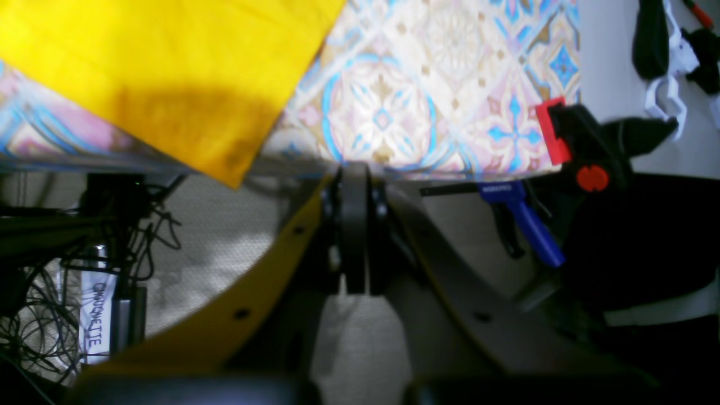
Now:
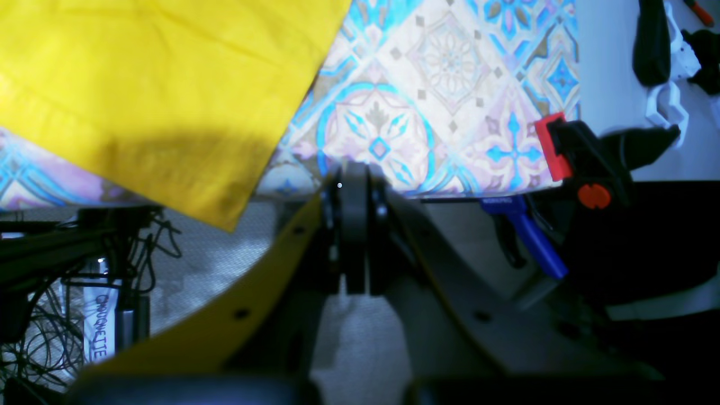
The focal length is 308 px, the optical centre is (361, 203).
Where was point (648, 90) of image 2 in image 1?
[647, 83]
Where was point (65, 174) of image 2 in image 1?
[77, 120]
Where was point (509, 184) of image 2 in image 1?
[509, 165]
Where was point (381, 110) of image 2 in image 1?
[385, 82]
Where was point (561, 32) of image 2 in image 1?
[562, 20]
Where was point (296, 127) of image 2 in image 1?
[302, 92]
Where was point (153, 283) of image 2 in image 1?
[151, 273]
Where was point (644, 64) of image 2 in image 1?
[642, 57]
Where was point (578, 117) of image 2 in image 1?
[578, 102]
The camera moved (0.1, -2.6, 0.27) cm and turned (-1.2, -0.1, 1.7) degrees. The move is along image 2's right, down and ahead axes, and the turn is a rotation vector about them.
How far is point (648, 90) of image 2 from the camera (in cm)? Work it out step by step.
In image 1: (647, 83)
Lens distortion: small
Corrected for the turn = (647, 83) rotated by (1.2, 0.1, -1.7) degrees = (647, 67)
Parallax in y = 67 − 90 = -23 px
Pixels from centre = 67 − 203 = -136 px
Depth = (focal length × move down − pixels from centre × move ahead) / parallax = (308 × (-2.6) − (-136) × 0.27) / (-23) = (-800.8 − (-36.72)) / (-23) = -764.08 / (-23) = 33.2 cm
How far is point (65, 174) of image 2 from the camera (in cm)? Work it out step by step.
In image 1: (77, 120)
Lens distortion: small
Corrected for the turn = (77, 120) rotated by (1.2, 0.1, -1.7) degrees = (74, 122)
Parallax in y = 122 − 174 = -52 px
Pixels from centre = 122 − 203 = -81 px
Depth = (focal length × move down − pixels from centre × move ahead) / parallax = (308 × (-2.6) − (-81) × 0.27) / (-52) = (-800.8 − (-21.87)) / (-52) = -778.93 / (-52) = 15.0 cm
